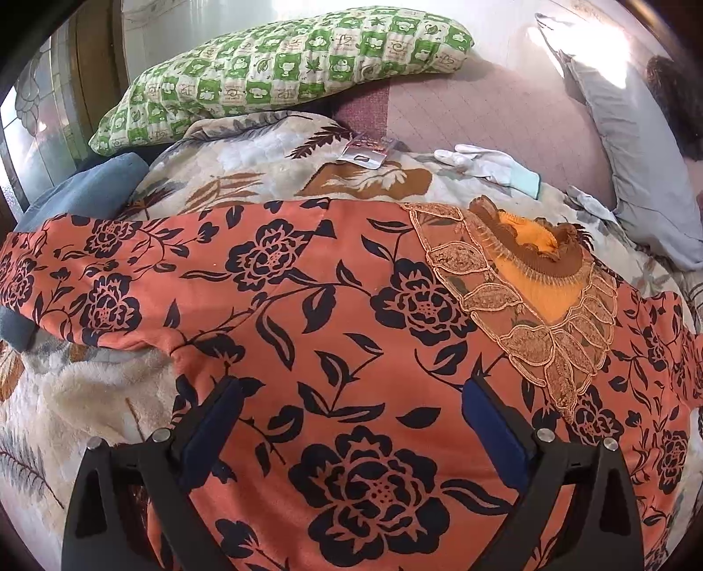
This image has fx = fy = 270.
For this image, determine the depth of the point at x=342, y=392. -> 5.5 inches
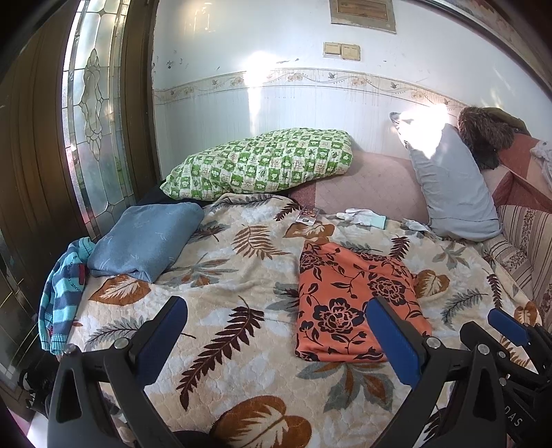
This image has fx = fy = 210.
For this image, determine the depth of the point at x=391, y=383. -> 9.3 inches
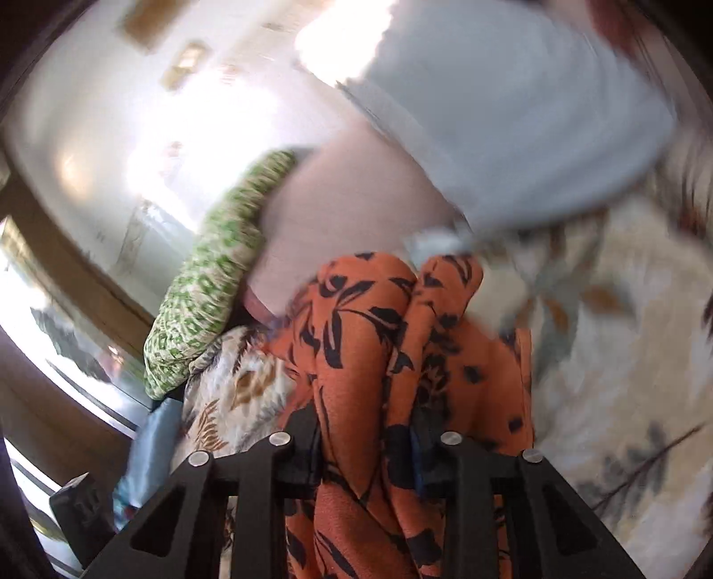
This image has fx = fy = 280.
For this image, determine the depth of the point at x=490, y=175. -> 8.5 inches
